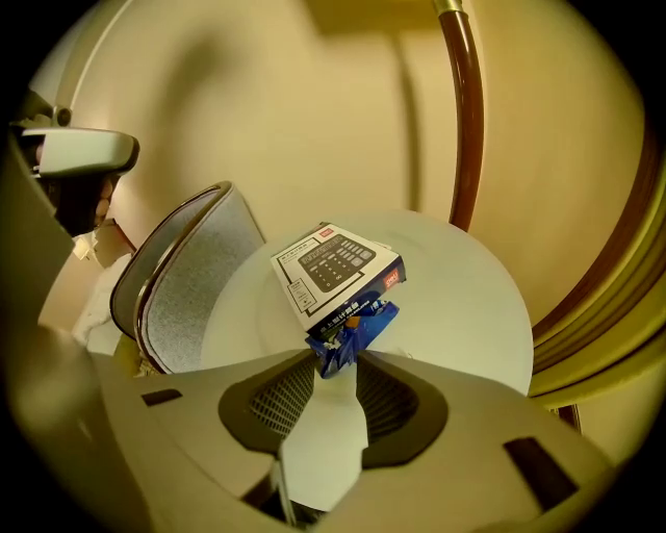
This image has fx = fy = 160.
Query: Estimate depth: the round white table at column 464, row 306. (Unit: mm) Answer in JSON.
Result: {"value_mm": 159}
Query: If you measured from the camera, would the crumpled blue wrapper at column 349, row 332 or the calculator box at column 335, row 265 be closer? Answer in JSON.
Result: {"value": "crumpled blue wrapper"}
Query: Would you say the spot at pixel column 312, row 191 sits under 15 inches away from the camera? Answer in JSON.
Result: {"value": false}
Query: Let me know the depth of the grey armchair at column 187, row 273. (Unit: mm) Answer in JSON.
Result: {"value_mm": 272}
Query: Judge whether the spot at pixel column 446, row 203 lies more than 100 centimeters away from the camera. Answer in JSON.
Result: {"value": false}
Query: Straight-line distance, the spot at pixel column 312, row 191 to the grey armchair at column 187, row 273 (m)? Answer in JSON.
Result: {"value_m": 0.536}
